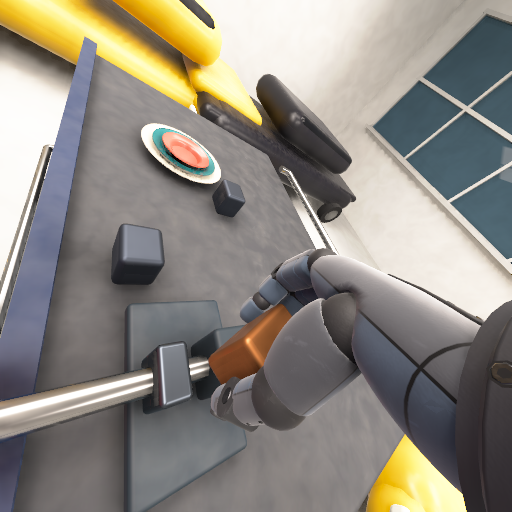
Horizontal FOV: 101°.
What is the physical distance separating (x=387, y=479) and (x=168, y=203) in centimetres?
160.6

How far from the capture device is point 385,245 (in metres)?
4.57

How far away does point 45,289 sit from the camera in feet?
0.67

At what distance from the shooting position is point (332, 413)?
0.36m

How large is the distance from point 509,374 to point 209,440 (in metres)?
0.27

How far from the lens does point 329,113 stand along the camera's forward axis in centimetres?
512.3

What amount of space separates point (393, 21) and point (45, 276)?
647.3 centimetres

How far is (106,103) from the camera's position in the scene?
1.476ft

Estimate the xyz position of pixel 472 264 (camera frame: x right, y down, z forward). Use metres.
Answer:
(3.687, 0.145, 3.537)

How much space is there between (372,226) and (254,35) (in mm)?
4299

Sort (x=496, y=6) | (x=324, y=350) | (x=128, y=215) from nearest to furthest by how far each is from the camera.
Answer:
(x=324, y=350) < (x=128, y=215) < (x=496, y=6)

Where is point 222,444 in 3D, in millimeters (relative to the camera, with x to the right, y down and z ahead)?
(-35, 200, 220)

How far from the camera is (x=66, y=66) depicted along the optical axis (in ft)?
6.46

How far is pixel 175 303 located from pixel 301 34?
536.7cm

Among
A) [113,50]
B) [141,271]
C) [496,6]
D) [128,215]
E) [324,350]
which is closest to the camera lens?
[324,350]

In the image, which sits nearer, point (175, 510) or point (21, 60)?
point (175, 510)

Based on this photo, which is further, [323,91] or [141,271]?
[323,91]

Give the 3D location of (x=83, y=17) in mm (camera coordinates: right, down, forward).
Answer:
(-1270, -1756, 1529)

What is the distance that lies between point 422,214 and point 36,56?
18.965 feet

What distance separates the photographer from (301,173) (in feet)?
9.43

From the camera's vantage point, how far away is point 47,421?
13.7 centimetres

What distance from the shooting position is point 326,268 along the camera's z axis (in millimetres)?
92

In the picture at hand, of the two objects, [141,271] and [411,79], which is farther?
[411,79]
